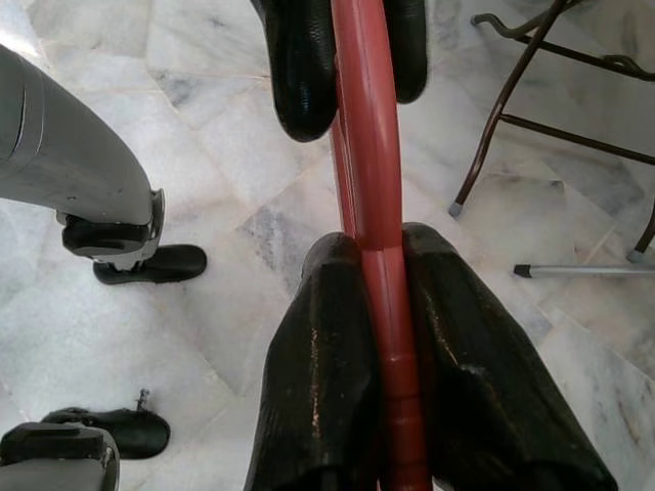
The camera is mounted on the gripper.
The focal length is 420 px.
> Along the viewing direction, how far away is the surface at (48, 278)?
approx. 71.8 cm
> the surface at (80, 119) further than 15 cm from cam
(Y/N)
Y
> Range to the surface at (350, 128)?
approx. 7.5 cm
> Could you estimate how far the surface at (429, 210) is from the camera?
approx. 92.0 cm
> What's the z-distance of the surface at (69, 384) from the camera?
approx. 66.9 cm
> which one closer to camera, the surface at (2, 330) or the surface at (75, 176)?
the surface at (75, 176)
> need distance the surface at (75, 176) to the surface at (48, 278)
approx. 52.8 cm
